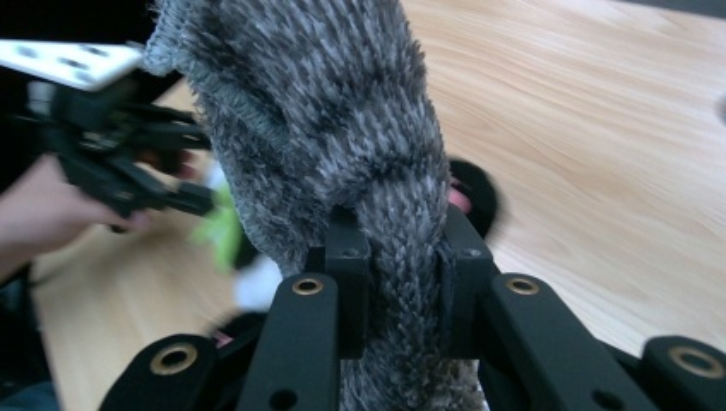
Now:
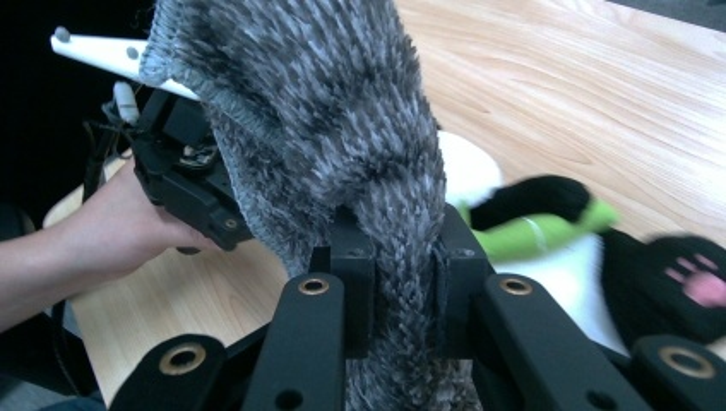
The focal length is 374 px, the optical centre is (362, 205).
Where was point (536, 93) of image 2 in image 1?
[450, 71]
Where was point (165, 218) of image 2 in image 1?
[82, 197]
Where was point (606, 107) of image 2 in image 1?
[511, 77]
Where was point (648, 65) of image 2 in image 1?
[550, 37]
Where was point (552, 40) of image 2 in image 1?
[468, 22]
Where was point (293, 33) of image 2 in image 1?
moved
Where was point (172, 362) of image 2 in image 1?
on the gripper
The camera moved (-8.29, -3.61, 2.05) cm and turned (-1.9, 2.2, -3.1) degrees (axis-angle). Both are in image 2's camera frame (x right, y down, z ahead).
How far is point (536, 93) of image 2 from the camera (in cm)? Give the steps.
Same point in image 1: (450, 71)
Lens distortion: small
Corrected for the turn = (450, 71) rotated by (1.9, -2.2, 3.1) degrees = (443, 63)
Disparity in x = 443 − 536 = -93 px
Pixels from centre = 443 − 362 = 81 px
Depth = (focal length × move right − pixels from centre × move ahead) ÷ disparity = (374 × (-8.29) − 81 × 2.05) ÷ (-93) = (-3100.46 − 166.05) ÷ (-93) = -3266.51 ÷ (-93) = 35.1 cm
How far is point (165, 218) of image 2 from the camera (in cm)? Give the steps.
Same point in image 1: (82, 197)
Lens distortion: small
Corrected for the turn = (82, 197) rotated by (1.9, -2.2, 3.1) degrees = (60, 168)
Disparity in x = 60 − 165 = -105 px
Pixels from centre = 60 − 362 = -302 px
Depth = (focal length × move right − pixels from centre × move ahead) ÷ disparity = (374 × (-8.29) − (-302) × 2.05) ÷ (-105) = (-3100.46 − (-619.1)) ÷ (-105) = -2481.36 ÷ (-105) = 23.6 cm
